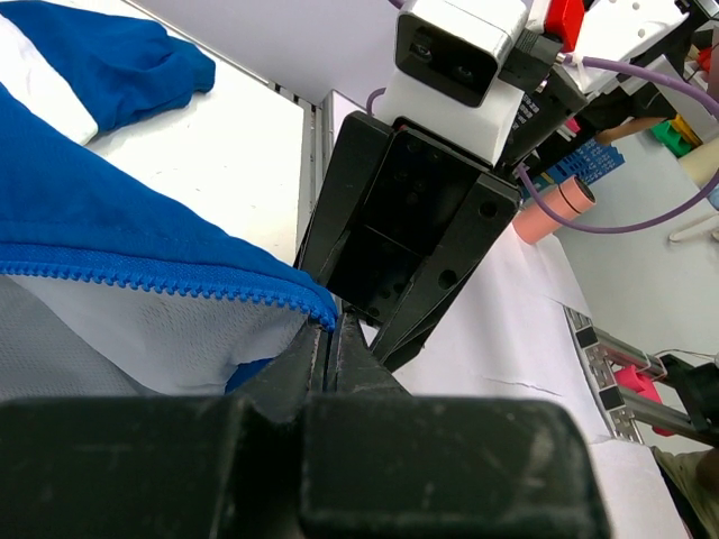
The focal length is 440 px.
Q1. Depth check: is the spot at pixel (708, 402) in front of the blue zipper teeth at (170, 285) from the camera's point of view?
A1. nope

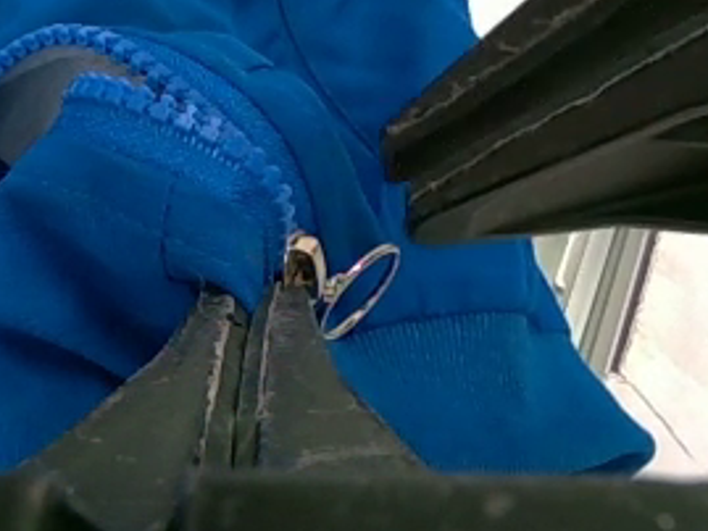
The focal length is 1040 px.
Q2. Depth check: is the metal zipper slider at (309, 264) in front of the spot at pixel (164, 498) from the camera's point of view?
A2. nope

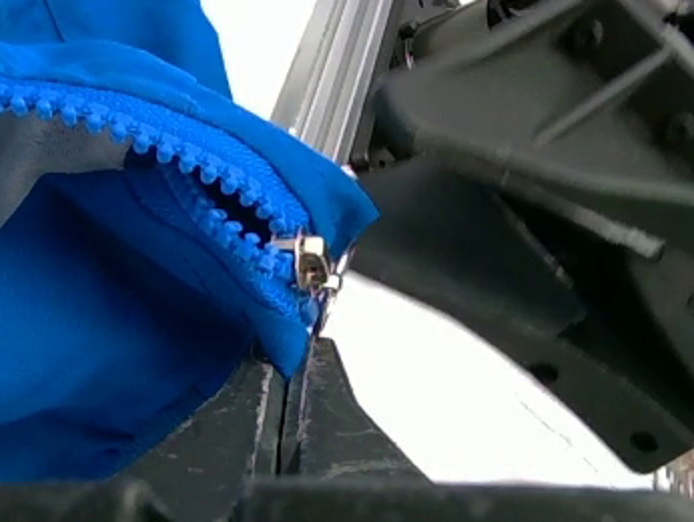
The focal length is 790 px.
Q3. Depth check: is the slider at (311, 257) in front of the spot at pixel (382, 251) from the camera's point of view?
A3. yep

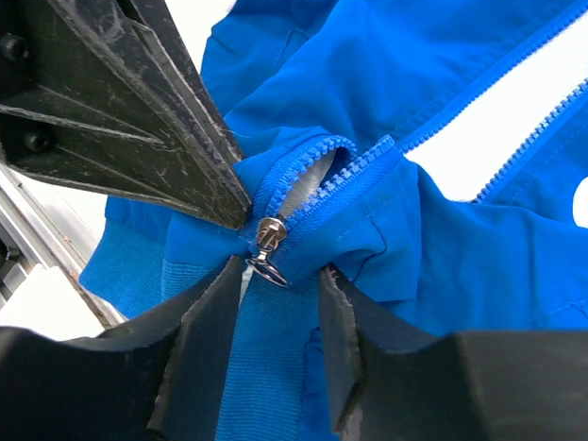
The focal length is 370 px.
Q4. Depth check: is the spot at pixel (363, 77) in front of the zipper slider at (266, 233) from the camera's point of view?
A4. nope

